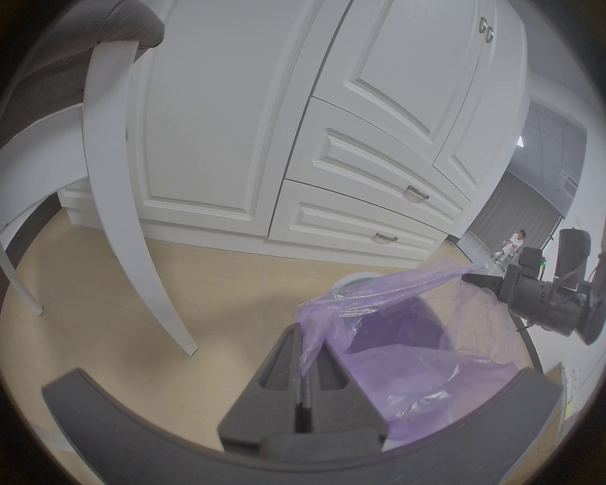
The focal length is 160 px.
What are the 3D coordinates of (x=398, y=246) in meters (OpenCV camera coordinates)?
(0.385, 0.012, 0.605)

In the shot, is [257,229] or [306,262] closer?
[257,229]

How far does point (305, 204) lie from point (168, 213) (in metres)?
0.366

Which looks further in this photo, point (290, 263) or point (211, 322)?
point (290, 263)

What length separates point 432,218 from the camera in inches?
20.71

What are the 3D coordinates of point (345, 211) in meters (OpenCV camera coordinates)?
(0.120, -0.090, 0.451)

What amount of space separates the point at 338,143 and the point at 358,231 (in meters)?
0.284

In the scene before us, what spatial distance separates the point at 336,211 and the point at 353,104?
10.56 inches

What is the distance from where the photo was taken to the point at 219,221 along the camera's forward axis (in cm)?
40.3

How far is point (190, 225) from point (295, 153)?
1.078 feet

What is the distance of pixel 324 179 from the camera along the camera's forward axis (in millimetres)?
376

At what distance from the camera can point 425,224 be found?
545mm

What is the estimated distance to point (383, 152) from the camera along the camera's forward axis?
1.131ft

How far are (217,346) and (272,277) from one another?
9.47 inches

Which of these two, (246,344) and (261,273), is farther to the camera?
(261,273)

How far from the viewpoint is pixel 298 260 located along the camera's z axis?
0.562m

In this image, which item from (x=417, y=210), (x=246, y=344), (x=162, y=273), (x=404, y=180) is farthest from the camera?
(x=417, y=210)

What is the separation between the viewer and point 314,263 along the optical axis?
0.573m

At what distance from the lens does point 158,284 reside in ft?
0.405

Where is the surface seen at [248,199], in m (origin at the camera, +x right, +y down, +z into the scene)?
(-0.133, -0.108, 0.379)

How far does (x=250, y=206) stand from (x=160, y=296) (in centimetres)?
30.2

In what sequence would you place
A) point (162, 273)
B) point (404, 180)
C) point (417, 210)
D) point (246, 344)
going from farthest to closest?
point (417, 210) > point (404, 180) > point (162, 273) > point (246, 344)

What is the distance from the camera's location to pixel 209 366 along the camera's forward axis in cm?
24.5
